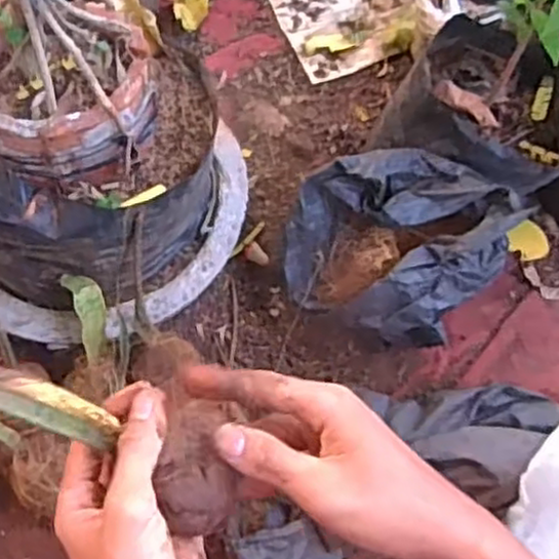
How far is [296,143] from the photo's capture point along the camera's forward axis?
3.090ft

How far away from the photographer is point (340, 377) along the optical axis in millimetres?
822

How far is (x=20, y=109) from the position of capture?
25.49 inches

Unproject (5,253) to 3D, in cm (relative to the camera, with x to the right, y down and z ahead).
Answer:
(-27.4, -2.5, 70.6)

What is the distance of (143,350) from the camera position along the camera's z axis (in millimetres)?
747

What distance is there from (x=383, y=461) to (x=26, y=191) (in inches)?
17.02

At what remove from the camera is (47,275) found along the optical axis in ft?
2.38

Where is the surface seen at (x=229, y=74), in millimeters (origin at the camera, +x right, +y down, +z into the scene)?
(-70, -290, 996)

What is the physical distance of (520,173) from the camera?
757 millimetres

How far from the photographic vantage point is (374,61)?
3.301ft

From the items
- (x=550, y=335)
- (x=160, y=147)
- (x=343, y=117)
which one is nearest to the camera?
(x=160, y=147)

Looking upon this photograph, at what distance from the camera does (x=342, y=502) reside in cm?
39.4

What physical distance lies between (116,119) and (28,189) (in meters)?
0.12

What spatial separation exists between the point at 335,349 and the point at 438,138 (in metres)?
0.25

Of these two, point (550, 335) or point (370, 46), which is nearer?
point (550, 335)

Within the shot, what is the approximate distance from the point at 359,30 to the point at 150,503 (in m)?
0.83

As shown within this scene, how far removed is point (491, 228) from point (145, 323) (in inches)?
13.80

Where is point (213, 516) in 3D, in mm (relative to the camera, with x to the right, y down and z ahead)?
(-37, 122, 411)

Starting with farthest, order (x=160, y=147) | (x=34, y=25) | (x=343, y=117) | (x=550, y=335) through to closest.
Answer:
1. (x=343, y=117)
2. (x=550, y=335)
3. (x=160, y=147)
4. (x=34, y=25)

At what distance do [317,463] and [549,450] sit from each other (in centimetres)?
30.1

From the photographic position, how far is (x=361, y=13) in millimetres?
1052

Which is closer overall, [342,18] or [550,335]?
[550,335]

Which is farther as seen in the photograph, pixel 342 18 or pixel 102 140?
pixel 342 18
